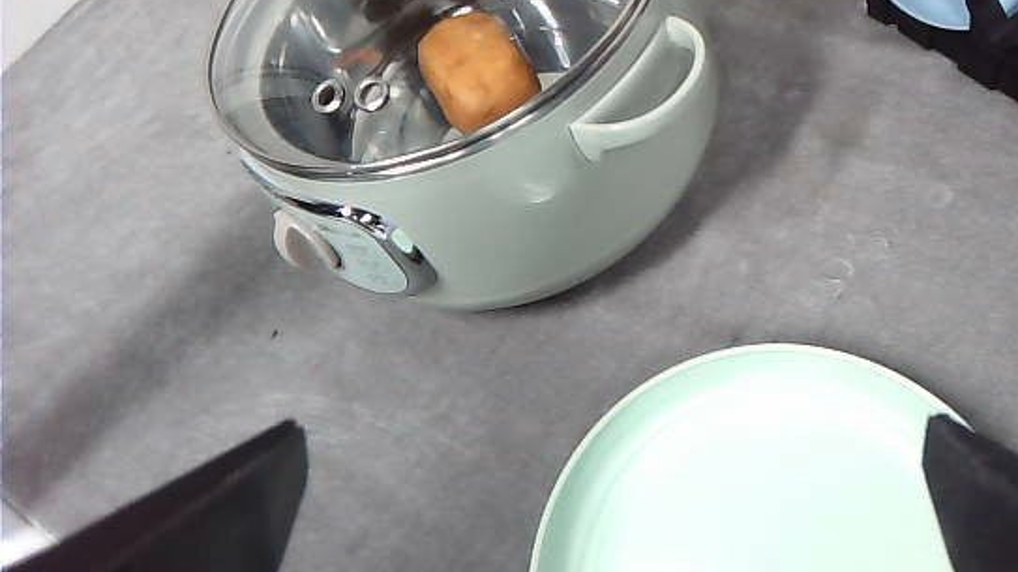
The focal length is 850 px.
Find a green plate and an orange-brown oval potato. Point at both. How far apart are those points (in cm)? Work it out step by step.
Green plate: pixel (739, 539), depth ≈ 35.8 cm
Orange-brown oval potato: pixel (477, 70), depth ≈ 43.8 cm
Offset in the image plane ≈ 24.7 cm
Depth offset = 43.8 - 35.8 = 8.0 cm
Total distance = √(offset in the image plane² + depth offset²) = √(24.7² + 8.0²) = 26.0 cm
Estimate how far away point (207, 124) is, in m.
0.641
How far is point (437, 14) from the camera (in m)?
0.514
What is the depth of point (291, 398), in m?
0.476
